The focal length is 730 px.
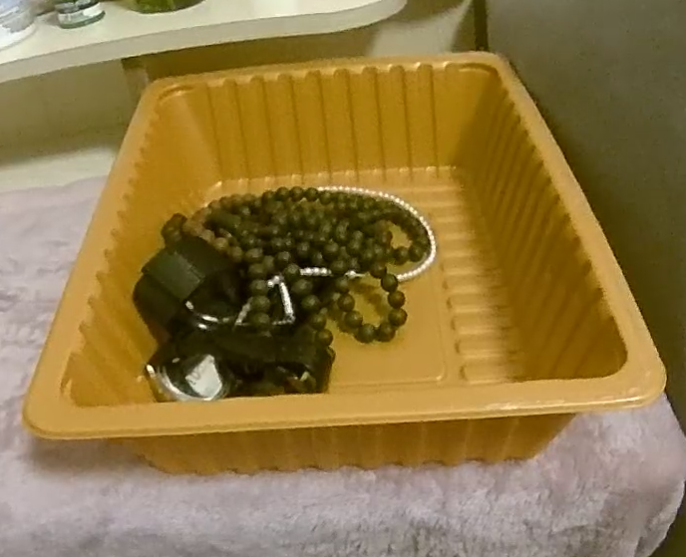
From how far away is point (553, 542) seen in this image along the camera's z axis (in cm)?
29.4

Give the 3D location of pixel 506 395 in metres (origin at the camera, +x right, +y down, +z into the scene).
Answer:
(0.051, 0.034, 0.226)

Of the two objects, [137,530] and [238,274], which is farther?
[238,274]

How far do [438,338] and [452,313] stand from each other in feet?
0.060

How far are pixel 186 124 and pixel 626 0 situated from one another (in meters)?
0.257

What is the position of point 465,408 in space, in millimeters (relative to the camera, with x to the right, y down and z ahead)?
(38, 39, 225)

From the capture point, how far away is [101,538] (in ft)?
0.898

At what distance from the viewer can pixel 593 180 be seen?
34.7 centimetres

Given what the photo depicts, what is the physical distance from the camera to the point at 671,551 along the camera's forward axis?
12.49 inches

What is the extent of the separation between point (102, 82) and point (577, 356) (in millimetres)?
405

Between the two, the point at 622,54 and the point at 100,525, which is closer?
the point at 100,525

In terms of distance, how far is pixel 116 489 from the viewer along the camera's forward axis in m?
0.279

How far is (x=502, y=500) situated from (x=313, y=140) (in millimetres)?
247

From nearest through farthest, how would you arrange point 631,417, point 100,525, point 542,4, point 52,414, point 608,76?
point 52,414 → point 100,525 → point 631,417 → point 608,76 → point 542,4

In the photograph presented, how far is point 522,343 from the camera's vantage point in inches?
12.92

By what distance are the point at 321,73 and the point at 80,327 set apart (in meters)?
0.228

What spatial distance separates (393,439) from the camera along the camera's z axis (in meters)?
0.262

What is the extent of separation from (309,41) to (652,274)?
0.288m

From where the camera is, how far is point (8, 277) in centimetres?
39.6

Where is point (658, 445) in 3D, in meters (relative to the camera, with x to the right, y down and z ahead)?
(0.136, 0.064, 0.291)

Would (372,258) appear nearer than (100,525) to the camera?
No

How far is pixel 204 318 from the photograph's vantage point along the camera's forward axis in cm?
30.0

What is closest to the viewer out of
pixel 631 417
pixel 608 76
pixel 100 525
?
pixel 100 525
